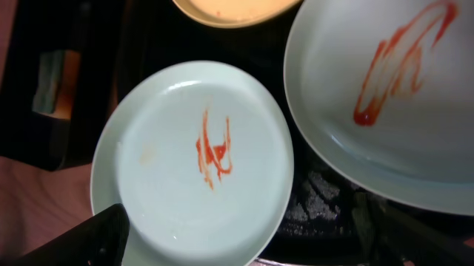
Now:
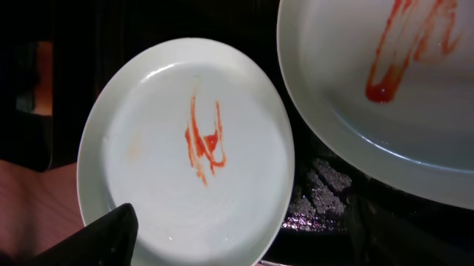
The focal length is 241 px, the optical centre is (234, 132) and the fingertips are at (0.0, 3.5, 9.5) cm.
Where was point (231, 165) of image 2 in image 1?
[237, 173]
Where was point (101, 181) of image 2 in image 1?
[112, 182]
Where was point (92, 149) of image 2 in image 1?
[108, 152]
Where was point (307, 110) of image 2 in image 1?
[306, 127]
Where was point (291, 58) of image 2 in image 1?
[295, 85]
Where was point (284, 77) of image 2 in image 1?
[288, 100]
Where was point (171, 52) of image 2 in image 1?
[188, 71]
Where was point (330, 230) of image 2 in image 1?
[320, 233]
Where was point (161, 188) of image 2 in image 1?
[169, 190]
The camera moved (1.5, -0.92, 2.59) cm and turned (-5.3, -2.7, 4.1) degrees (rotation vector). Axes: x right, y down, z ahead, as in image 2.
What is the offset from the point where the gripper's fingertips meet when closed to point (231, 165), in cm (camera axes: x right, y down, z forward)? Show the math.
In image 1: (237, 173)
Lens distortion: small
Without the rotation = (237, 173) rotated by (5.3, 2.7, -4.1) degrees = (250, 150)
Shift in x = 250 - 231 = 19 px
Pixels from centre = 250 - 234 = 16 px
Depth = (focal length * move right - pixels from centre * move ahead) / shift = (241 * 1.5 - 16 * 2.59) / 19 = (361.5 - 41.44) / 19 = 320.06 / 19 = 16.8 cm
Right of the camera = (x - centre x) * depth / focal length = (231 - 234) * 16.8 / 241 = -0.2 cm
Down from the camera = (y - centre y) * depth / focal length = (165 - 132) * 16.8 / 241 = 2.3 cm
Offset = (right, down, depth) - fingertips = (-0.2, 2.3, 16.8) - (0.0, 3.5, 9.5) = (-0.2, -1.2, 7.3) cm
Between the fingers? no
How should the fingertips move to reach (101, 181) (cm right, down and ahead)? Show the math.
In image 1: (112, 182)
Lens distortion: small
Without the rotation = (112, 182) rotated by (5.3, 2.7, -4.1) degrees = (131, 166)
Shift in x = 131 - 101 = 30 px
Pixels from centre = 131 - 234 = -103 px
Depth = (focal length * move right - pixels from centre * move ahead) / shift = (241 * 1.5 - (-103) * 2.59) / 30 = (361.5 - (-266.77)) / 30 = 628.27 / 30 = 20.9 cm
Right of the camera: about -11.6 cm
Down from the camera: about 4.4 cm
Offset = (right, down, depth) - fingertips = (-11.6, 4.4, 20.9) - (0.0, 3.5, 9.5) = (-11.6, 0.9, 11.4) cm
Between the fingers? no
